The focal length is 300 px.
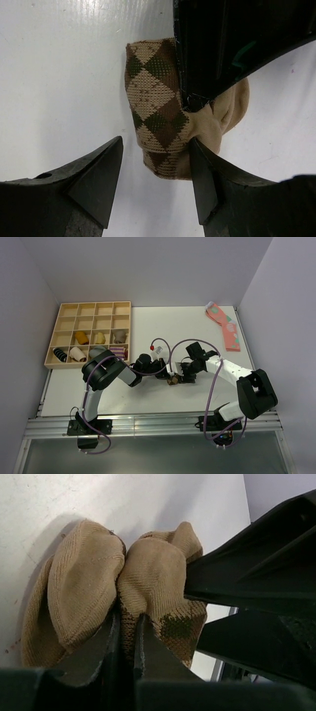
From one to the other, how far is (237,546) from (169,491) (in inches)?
4.26

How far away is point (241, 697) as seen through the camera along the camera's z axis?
0.106 ft

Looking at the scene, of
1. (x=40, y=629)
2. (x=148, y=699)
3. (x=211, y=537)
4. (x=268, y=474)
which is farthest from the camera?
(x=268, y=474)

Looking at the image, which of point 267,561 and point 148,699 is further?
point 267,561

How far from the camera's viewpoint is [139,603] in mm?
137

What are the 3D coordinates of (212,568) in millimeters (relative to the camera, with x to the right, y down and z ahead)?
(27, -13, 151)

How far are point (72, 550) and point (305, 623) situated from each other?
147mm

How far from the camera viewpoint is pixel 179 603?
0.494ft

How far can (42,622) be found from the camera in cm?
11.8

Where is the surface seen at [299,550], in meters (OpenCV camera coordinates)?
(0.064, -0.019, 0.136)

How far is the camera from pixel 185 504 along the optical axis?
27.0cm

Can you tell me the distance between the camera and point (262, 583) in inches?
5.32

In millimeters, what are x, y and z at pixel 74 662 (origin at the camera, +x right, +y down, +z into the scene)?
(-24, 20, 83)

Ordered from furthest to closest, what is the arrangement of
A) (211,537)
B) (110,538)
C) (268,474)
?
(268,474) > (211,537) > (110,538)

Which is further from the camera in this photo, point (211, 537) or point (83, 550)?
point (211, 537)

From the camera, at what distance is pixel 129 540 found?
0.185 m

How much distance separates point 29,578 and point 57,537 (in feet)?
0.080

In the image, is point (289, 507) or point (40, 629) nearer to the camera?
point (40, 629)

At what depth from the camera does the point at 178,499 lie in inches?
9.99

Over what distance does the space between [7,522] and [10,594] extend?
0.090 ft

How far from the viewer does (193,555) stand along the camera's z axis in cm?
16.3

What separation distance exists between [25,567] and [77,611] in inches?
1.10

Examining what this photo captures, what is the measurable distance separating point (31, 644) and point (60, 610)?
0.059ft
